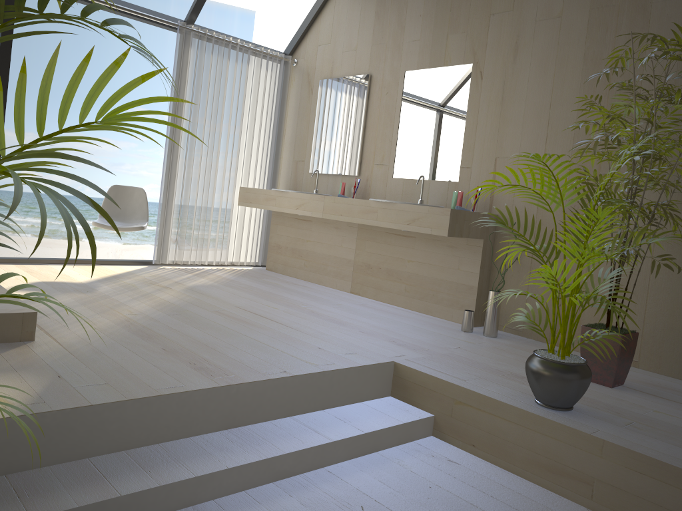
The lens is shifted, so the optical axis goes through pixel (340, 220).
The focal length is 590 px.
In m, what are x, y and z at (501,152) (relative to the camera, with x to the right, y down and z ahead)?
(1.10, -0.47, 4.05)

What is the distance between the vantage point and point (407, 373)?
2.78 metres

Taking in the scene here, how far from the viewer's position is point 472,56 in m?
4.27

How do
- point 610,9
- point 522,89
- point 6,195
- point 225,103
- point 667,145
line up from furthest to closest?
point 6,195
point 225,103
point 522,89
point 610,9
point 667,145

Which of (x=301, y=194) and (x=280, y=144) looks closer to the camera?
(x=301, y=194)

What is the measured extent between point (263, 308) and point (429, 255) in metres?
1.28

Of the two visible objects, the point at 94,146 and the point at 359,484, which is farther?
the point at 94,146

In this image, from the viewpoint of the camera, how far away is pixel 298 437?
88.0 inches

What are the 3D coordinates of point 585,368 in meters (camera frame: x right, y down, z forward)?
(0.97, 0.59, 2.34)

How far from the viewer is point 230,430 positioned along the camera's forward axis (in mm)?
2226

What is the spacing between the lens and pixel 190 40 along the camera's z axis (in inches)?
199

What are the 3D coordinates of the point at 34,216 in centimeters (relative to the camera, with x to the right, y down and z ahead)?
(-713, -8, 1373)

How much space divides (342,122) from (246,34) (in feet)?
37.5

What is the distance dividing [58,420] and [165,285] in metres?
2.44

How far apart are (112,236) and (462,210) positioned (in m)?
12.6

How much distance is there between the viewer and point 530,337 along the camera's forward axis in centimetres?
380

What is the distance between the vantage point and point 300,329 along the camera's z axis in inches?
130

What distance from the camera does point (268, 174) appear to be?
574 cm

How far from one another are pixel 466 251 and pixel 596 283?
2.82 feet

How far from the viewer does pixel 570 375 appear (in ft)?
7.53

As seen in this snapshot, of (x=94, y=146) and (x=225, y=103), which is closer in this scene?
(x=225, y=103)

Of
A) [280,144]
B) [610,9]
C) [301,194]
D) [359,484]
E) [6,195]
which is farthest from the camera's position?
[6,195]

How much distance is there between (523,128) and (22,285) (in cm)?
345
